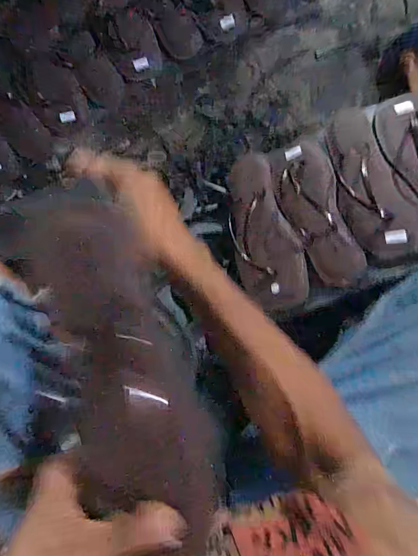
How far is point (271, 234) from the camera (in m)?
0.554
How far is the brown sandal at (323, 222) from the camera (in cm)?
53.1
